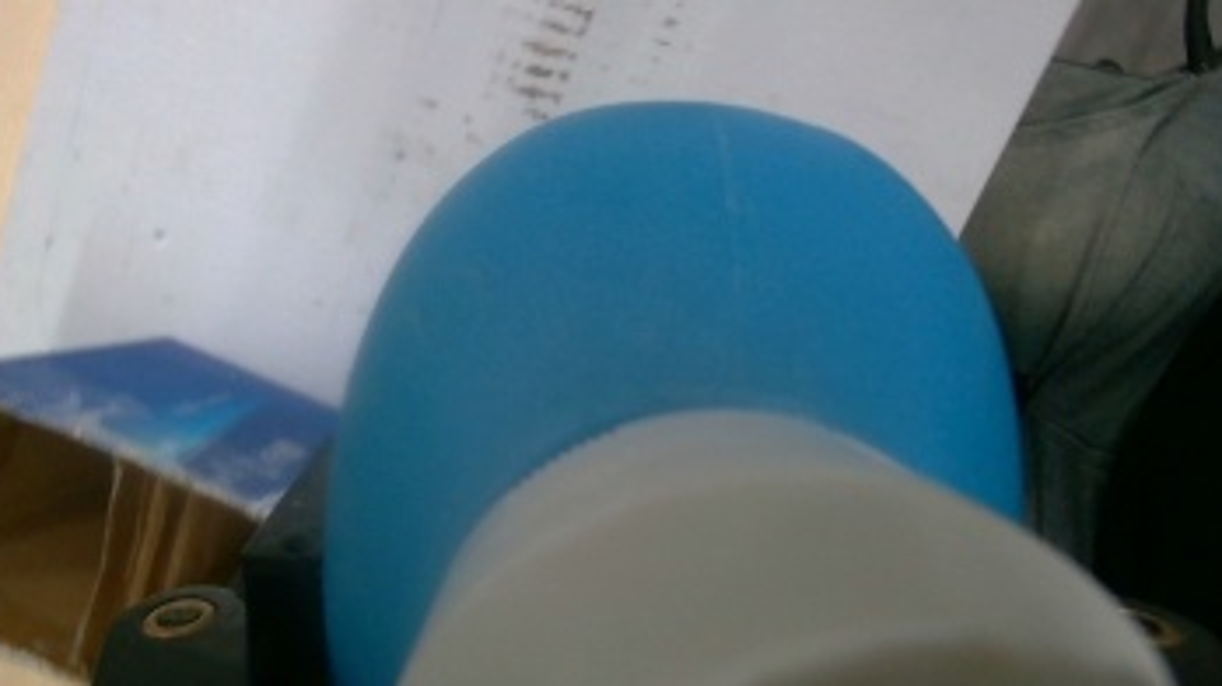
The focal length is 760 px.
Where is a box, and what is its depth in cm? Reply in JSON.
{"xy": [78, 488], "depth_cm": 42.0}
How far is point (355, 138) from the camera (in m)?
0.418
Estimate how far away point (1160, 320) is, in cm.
45.2
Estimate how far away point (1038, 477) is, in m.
0.540
